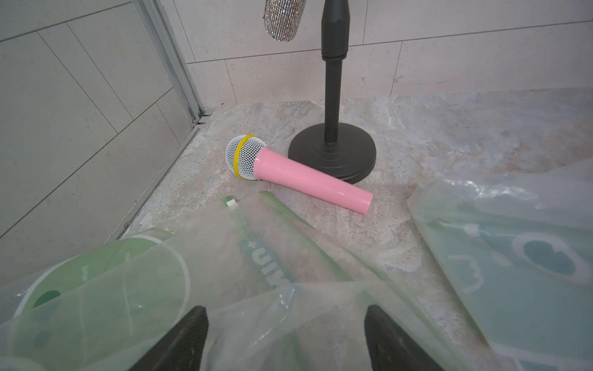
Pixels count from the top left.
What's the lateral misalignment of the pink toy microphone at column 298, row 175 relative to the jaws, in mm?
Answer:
11 millimeters to the right.
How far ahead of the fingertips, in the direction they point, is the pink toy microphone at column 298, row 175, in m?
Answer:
0.142 meters.
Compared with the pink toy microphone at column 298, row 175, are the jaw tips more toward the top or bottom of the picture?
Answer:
Bottom.
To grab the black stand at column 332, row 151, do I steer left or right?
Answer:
Right.
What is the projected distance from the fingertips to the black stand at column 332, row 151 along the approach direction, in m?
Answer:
0.184 meters.
